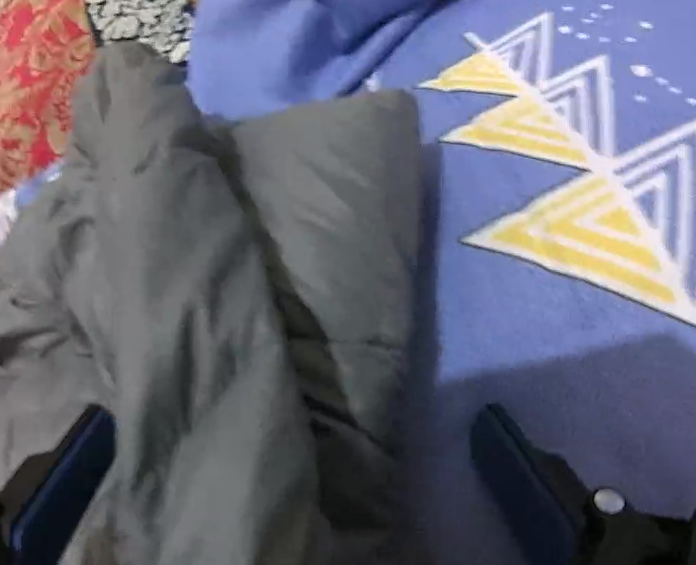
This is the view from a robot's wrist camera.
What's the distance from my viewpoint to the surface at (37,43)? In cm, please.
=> Close to 27.3 cm.
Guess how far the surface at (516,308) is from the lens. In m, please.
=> Looks like 0.113 m.
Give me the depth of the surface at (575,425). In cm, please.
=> Roughly 9.2 cm.
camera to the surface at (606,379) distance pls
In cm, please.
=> Approximately 9.2 cm.
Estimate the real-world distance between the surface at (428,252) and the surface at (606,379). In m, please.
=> Somewhere around 0.068 m.
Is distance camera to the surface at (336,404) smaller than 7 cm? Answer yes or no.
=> no
